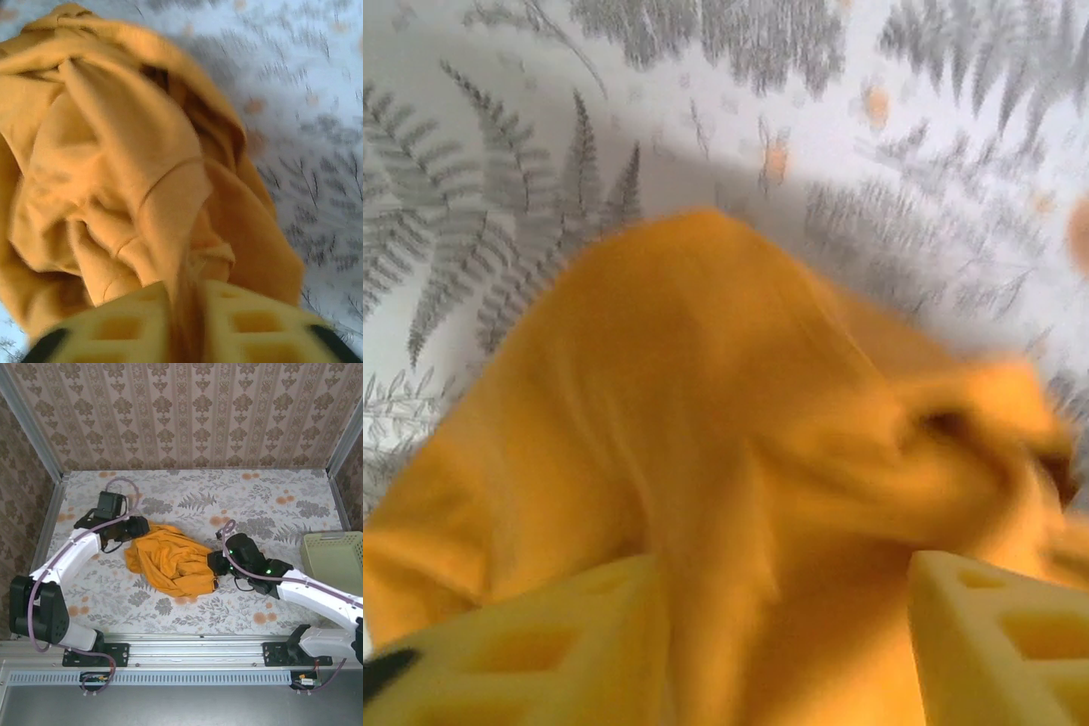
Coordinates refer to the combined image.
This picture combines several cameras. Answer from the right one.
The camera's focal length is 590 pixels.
In camera coordinates, the spot at pixel (x=568, y=637) has a depth of 7 cm.
Along the camera's viewing axis, the spot at pixel (x=408, y=520) is 18 cm out.
Between the spot at pixel (x=781, y=230) and the spot at pixel (x=410, y=306), the more distant from the lens is the spot at pixel (x=781, y=230).
Measured point to point, the spot at pixel (x=535, y=91) and the spot at pixel (x=636, y=377) are 11 cm apart.
The spot at pixel (x=535, y=91) appears at a camera distance of 22 cm.
The spot at pixel (x=781, y=230) lies at a distance from the spot at pixel (x=408, y=520) of about 17 cm.
The distance of the spot at pixel (x=457, y=135) from the spot at pixel (x=568, y=637) is about 19 cm.
The depth of the spot at pixel (x=457, y=135) is 21 cm.
